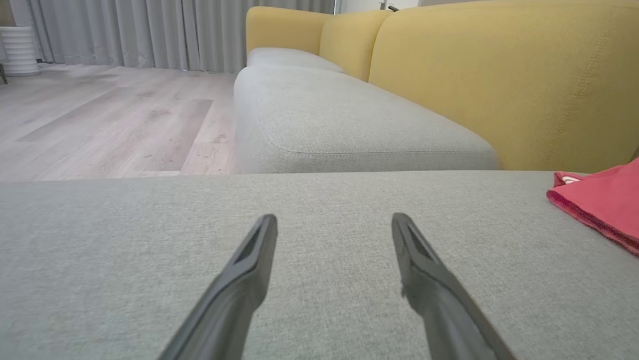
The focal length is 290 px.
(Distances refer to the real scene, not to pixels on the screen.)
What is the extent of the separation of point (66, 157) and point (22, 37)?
197.8 cm

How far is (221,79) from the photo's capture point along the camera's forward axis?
288.2cm

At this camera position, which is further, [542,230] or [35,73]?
[35,73]

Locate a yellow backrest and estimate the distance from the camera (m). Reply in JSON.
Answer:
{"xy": [521, 81], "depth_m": 0.641}

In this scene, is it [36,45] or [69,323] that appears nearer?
[69,323]

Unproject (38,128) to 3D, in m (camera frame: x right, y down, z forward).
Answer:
(-1.300, -0.240, 1.346)

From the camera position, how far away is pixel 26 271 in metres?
0.164

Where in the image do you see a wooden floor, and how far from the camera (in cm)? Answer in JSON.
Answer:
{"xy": [91, 123], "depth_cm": 147.9}

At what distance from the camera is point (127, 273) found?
0.168 metres

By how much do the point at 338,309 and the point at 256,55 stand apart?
2.154m

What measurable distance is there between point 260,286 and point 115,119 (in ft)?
6.038

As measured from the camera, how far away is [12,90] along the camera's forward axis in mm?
1914

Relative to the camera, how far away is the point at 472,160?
1.987ft

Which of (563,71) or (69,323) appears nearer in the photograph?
(69,323)

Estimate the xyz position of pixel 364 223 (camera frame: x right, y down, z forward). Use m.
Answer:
(0.037, 0.035, 0.231)

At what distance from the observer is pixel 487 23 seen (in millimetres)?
762

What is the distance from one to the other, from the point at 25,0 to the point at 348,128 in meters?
3.745

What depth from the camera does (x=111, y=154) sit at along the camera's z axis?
117.2 cm

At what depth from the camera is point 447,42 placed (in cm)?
91.3
